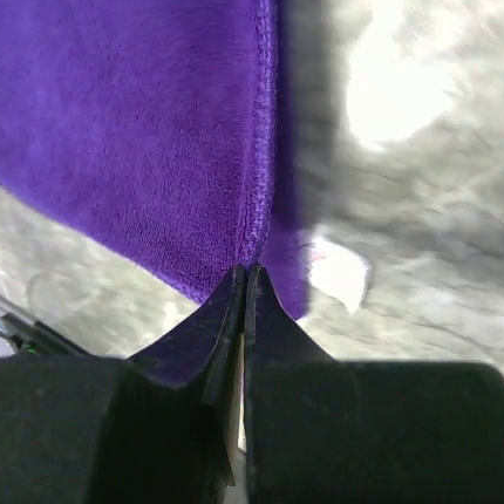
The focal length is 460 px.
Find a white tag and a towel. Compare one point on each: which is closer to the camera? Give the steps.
White tag: at (338, 270), depth ≈ 17.6 cm
Towel: at (100, 73), depth ≈ 20.4 cm
Depths: 17.6 < 20.4
Answer: white tag
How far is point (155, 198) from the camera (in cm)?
20.7
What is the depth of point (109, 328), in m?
0.37
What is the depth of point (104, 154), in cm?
22.5
